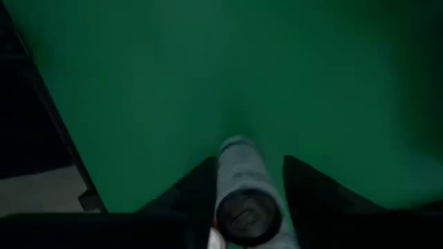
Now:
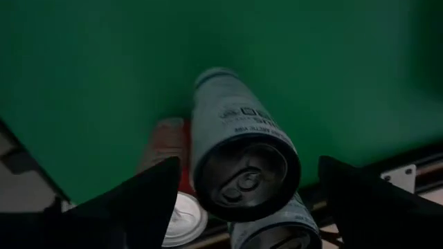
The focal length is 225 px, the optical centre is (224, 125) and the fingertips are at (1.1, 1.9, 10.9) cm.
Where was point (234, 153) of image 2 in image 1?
[242, 196]
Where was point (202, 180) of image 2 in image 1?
[220, 214]
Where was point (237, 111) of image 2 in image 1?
[243, 173]
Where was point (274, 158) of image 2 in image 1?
[265, 204]
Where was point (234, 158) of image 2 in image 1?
[242, 199]
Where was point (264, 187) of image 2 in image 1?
[260, 223]
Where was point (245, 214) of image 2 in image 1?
[249, 238]
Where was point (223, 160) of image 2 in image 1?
[235, 200]
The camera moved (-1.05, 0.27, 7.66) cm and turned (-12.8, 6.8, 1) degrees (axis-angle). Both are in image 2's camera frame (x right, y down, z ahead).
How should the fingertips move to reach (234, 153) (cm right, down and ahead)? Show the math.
Same point in image 1: (242, 196)
Lens distortion: small
Corrected for the turn = (242, 196) rotated by (12.8, -6.8, -1) degrees = (216, 143)
Shift in x = 216 - 234 = -18 px
Pixels from centre = 216 - 224 = -8 px
Depth = (focal length * move right - pixels from centre * move ahead) / shift = (225 * (-1.05) - (-8) * 7.66) / (-18) = (-236.25 - (-61.28)) / (-18) = -174.97 / (-18) = 9.7 cm
Right of the camera = (x - centre x) * depth / focal length = (234 - 224) * 9.7 / 225 = 0.4 cm
Down from the camera = (y - centre y) * depth / focal length = (153 - 125) * 9.7 / 225 = 1.2 cm
From the fingertips = (right, down, depth) - fingertips = (0.4, 1.2, 9.7) - (1.1, 1.9, 10.9) = (-0.7, -0.7, -1.2) cm
Would the fingertips close on that exact spot? maybe
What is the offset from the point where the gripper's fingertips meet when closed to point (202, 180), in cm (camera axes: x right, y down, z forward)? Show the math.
Same point in image 1: (220, 214)
Lens distortion: small
Corrected for the turn = (220, 214) rotated by (12.8, -6.8, -1) degrees = (195, 160)
Shift in y = 160 - 180 = -20 px
Pixels from centre = 160 - 125 = 35 px
Depth = (focal length * move down - pixels from centre * move ahead) / shift = (225 * 0.27 - 35 * 7.66) / (-20) = (60.75 - 268.1) / (-20) = -207.35 / (-20) = 10.4 cm
Right of the camera = (x - centre x) * depth / focal length = (202 - 224) * 10.4 / 225 = -1.0 cm
Down from the camera = (y - centre y) * depth / focal length = (180 - 125) * 10.4 / 225 = 2.5 cm
From the fingertips = (right, down, depth) - fingertips = (-1.0, 2.5, 10.4) - (1.1, 1.9, 10.9) = (-2.1, 0.6, -0.5) cm
Would the fingertips close on that exact spot? maybe
